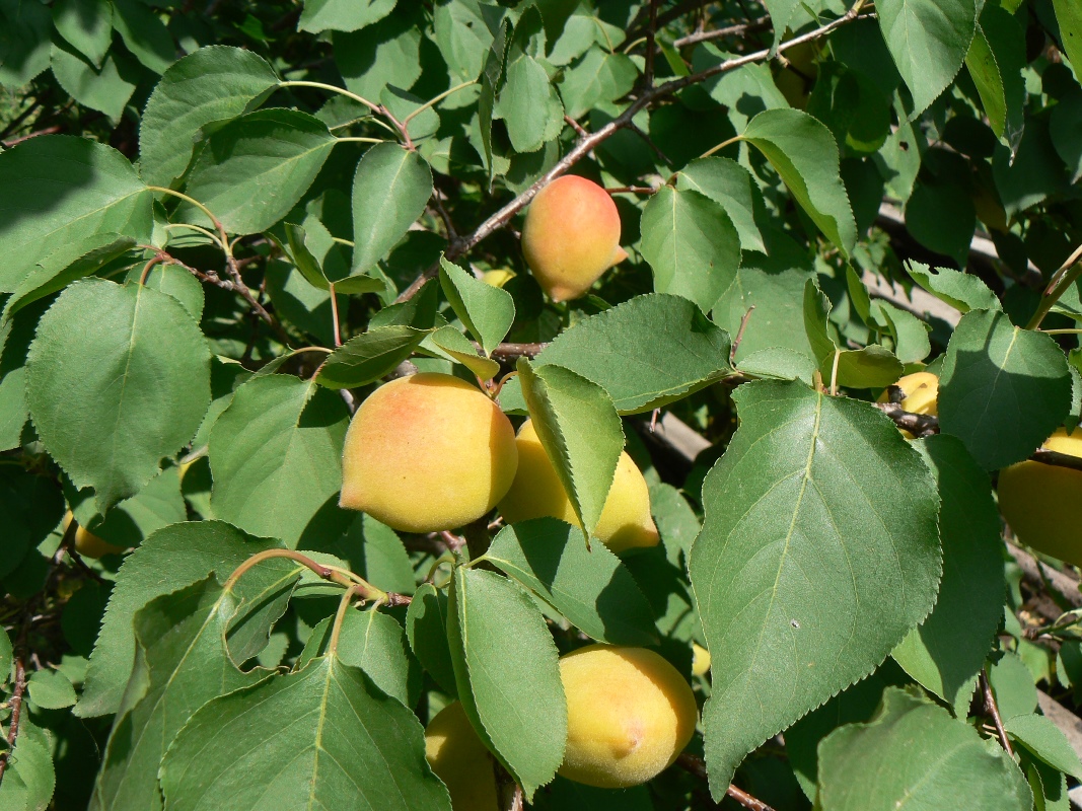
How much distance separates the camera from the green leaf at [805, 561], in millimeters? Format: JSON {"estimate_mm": 282}
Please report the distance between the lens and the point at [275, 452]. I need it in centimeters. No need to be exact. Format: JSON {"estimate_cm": 35}
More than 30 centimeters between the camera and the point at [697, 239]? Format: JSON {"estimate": true}
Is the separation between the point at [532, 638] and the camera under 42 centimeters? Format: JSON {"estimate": true}
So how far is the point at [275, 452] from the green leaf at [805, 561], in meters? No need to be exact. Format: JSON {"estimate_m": 0.16}
